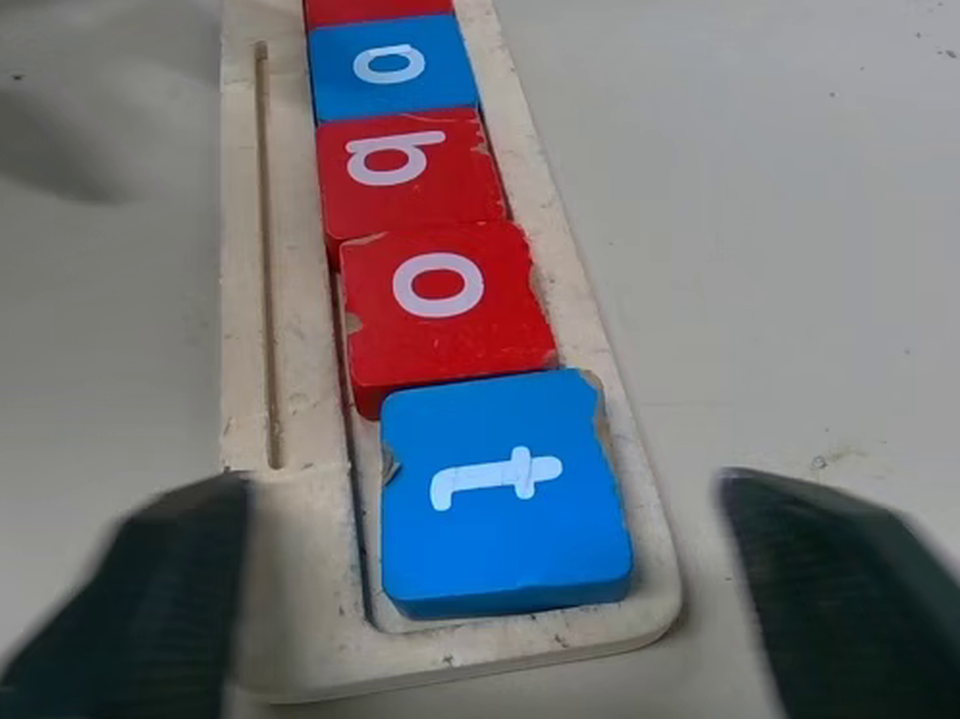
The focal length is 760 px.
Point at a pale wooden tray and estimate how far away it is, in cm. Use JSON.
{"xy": [328, 637], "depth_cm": 9.6}
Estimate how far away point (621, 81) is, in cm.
15.5
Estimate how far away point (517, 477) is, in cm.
9.8
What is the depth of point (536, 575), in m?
0.091
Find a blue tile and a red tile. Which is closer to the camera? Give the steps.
Blue tile: pixel (504, 521), depth ≈ 9.5 cm
Red tile: pixel (444, 309), depth ≈ 11.5 cm
Comparison: 9.5 < 11.5
Closer to the camera: blue tile
